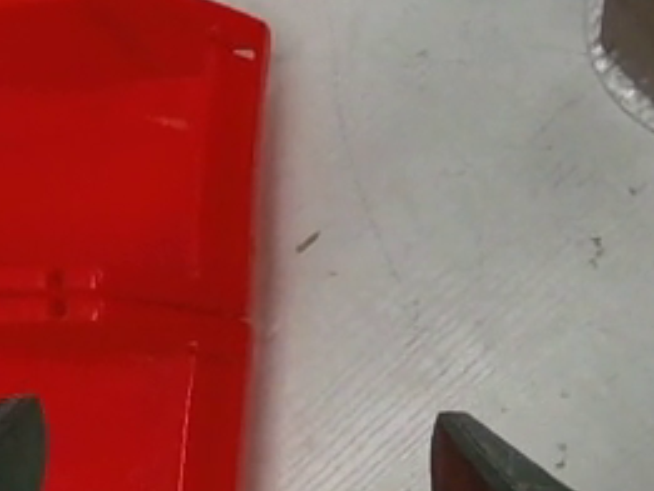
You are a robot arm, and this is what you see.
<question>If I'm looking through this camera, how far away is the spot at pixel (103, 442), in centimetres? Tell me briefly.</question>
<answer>Depth: 40.1 centimeters.</answer>
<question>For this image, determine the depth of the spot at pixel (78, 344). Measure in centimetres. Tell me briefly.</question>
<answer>38.1 centimeters from the camera.</answer>
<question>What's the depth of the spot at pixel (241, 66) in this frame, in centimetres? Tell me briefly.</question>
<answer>Roughly 38.3 centimeters from the viewpoint.</answer>
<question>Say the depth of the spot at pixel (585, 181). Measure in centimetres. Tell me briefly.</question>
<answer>I'd say 38.8 centimeters.</answer>
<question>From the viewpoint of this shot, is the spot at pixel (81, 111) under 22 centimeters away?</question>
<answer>No.</answer>
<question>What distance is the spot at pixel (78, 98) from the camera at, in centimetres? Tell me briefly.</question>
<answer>Somewhere near 43.7 centimeters.</answer>
